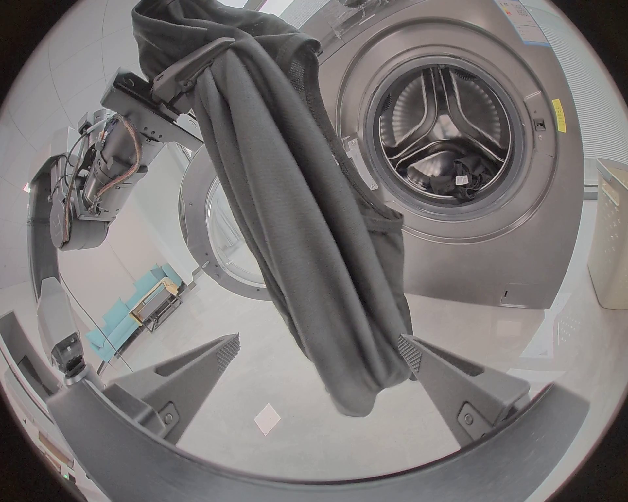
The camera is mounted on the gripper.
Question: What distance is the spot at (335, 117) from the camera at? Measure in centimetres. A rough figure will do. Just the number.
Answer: 33

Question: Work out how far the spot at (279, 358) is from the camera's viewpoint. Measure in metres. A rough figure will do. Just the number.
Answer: 0.59

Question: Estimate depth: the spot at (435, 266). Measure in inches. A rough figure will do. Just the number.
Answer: 16

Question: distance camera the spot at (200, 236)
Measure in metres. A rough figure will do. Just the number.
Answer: 0.35

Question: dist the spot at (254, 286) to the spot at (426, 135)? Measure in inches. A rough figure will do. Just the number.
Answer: 28

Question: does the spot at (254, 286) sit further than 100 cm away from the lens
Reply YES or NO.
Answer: NO

